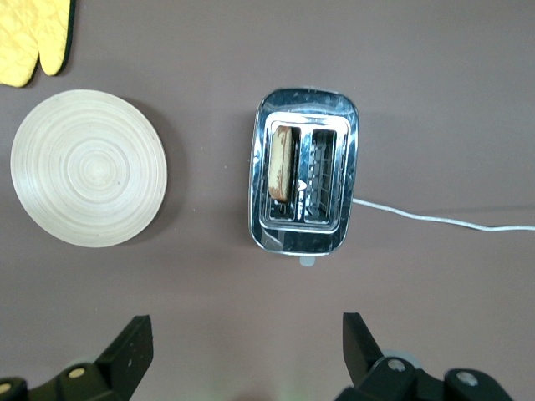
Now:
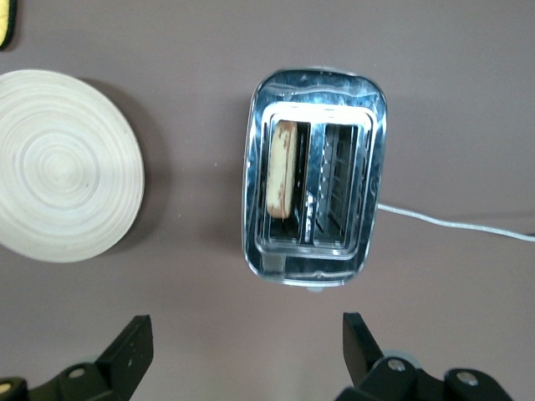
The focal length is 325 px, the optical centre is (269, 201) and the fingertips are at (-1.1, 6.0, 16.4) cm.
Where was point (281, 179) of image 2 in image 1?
[279, 166]
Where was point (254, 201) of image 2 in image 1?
[258, 187]
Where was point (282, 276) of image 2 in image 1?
[280, 248]
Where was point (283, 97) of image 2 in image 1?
[281, 108]
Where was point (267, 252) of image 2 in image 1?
[268, 227]
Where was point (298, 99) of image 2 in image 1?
[291, 110]
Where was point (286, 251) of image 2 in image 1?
[283, 227]
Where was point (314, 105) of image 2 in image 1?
[304, 114]
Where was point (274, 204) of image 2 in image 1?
[274, 185]
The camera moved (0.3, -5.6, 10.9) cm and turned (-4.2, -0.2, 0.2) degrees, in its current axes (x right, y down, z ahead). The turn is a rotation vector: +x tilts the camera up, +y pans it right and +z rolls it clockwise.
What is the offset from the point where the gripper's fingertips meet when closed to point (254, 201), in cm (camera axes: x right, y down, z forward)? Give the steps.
In image 1: (258, 187)
Lens distortion: small
Corrected for the turn = (258, 187) rotated by (4.2, 0.2, -0.2) degrees = (259, 163)
Disparity in y = 163 - 201 = -38 px
Pixels from centre = 163 - 201 = -38 px
Depth = (focal length * move down - pixels from centre * move ahead) / disparity = (325 * (-5.6) - (-38) * 10.9) / (-38) = (-1820 - (-414.2)) / (-38) = -1405.8 / (-38) = 37.0 cm
Right of the camera = (x - centre x) * depth / focal length = (254 - 269) * 37.0 / 325 = -1.7 cm
Down from the camera = (y - centre y) * depth / focal length = (201 - 201) * 37.0 / 325 = 0.0 cm
Offset = (right, down, depth) - fingertips = (-1.7, 0.0, 37.0) - (-1.1, 6.0, 16.4) = (-0.6, -6.0, 20.6) cm
Between the fingers? no
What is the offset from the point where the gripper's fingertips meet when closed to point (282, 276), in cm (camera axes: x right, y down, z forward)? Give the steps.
In image 1: (280, 248)
Lens distortion: small
Corrected for the turn = (280, 248) rotated by (4.2, 0.2, -0.2) degrees = (281, 224)
Disparity in y = 224 - 276 = -52 px
Pixels from centre = 224 - 201 = 23 px
Depth = (focal length * move down - pixels from centre * move ahead) / disparity = (325 * (-5.6) - 23 * 10.9) / (-52) = (-1820 - 250.7) / (-52) = -2070.7 / (-52) = 39.8 cm
Right of the camera = (x - centre x) * depth / focal length = (282 - 269) * 39.8 / 325 = 1.6 cm
Down from the camera = (y - centre y) * depth / focal length = (276 - 201) * 39.8 / 325 = 9.2 cm
Offset = (right, down, depth) - fingertips = (1.6, 9.2, 39.8) - (-1.1, 6.0, 16.4) = (2.7, 3.2, 23.4) cm
Between the fingers? no
